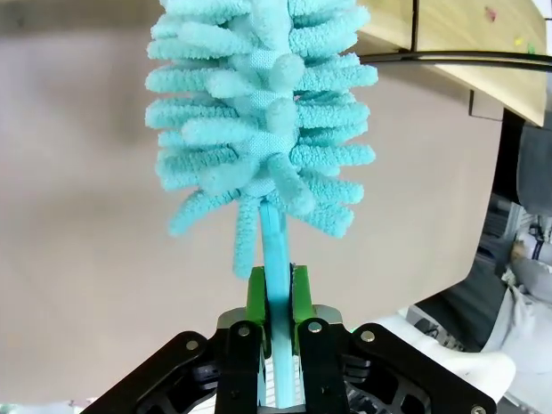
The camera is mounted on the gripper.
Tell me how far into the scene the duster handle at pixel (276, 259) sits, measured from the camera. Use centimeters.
I'd estimate 11.8 cm.

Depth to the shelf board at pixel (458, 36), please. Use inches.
About 8.9 in.

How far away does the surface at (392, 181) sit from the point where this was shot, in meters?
It's about 0.466 m away.

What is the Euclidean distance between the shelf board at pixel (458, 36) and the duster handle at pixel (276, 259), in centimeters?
Looks like 25.8 cm.

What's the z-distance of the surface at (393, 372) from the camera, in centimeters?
Its depth is about 8.7 cm.

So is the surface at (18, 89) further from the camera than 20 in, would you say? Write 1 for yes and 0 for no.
0

